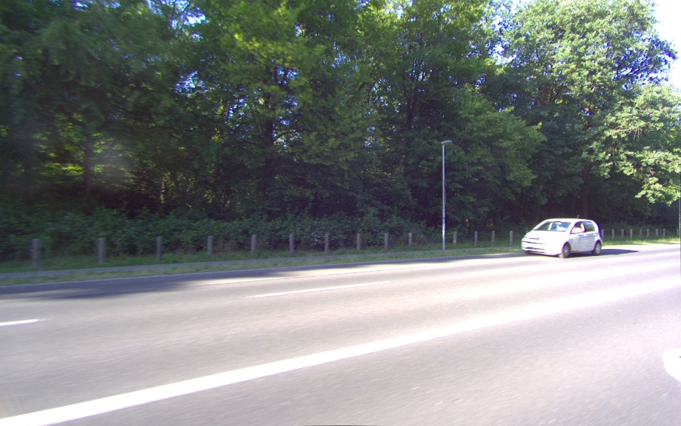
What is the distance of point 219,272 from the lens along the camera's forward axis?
8630mm

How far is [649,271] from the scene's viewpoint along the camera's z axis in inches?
375

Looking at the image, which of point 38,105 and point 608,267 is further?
point 38,105

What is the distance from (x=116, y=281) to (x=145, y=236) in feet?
20.1

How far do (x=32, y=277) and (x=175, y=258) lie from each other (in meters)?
4.37

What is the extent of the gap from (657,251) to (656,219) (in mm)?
27562

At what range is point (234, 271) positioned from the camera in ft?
28.9

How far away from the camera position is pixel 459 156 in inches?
853

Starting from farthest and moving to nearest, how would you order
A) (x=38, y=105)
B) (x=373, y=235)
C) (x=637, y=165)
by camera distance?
(x=637, y=165) > (x=373, y=235) > (x=38, y=105)

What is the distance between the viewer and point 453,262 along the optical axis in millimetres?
10656

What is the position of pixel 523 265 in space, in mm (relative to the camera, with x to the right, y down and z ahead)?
(5255, 1407, 10180)

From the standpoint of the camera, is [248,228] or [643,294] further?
[248,228]

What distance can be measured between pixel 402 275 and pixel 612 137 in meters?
30.1

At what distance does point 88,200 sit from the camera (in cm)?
1423

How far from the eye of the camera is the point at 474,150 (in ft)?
67.0

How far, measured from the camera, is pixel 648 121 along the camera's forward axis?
26996mm

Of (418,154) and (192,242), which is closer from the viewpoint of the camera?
(192,242)

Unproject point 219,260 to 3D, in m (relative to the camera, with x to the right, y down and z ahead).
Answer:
(-4.28, 1.47, 12.06)

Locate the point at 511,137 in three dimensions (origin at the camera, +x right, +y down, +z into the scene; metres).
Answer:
(9.67, -4.29, 20.09)

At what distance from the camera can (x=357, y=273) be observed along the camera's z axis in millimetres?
8738

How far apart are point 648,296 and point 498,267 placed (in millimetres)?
3568

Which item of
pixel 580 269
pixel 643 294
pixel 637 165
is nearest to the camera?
pixel 643 294

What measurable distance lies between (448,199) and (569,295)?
14.8m
